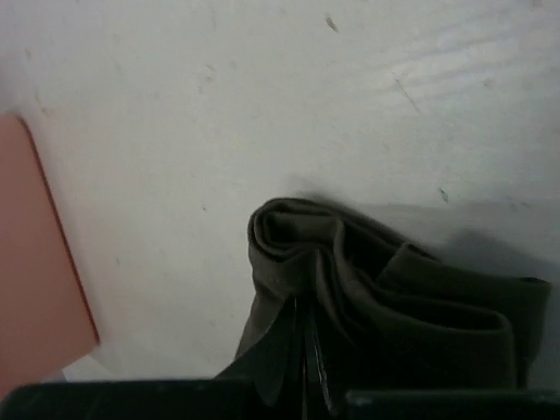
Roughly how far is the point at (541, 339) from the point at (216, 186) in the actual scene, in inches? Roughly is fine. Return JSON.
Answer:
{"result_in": 5}
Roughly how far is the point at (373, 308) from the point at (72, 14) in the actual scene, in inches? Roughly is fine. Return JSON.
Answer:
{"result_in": 8}
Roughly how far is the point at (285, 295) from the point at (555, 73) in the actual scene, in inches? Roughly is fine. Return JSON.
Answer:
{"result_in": 4}
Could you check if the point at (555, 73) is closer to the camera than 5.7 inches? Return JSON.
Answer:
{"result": true}
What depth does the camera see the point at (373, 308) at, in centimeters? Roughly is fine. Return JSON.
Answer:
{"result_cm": 11}
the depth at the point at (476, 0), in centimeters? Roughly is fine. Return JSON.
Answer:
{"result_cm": 8}
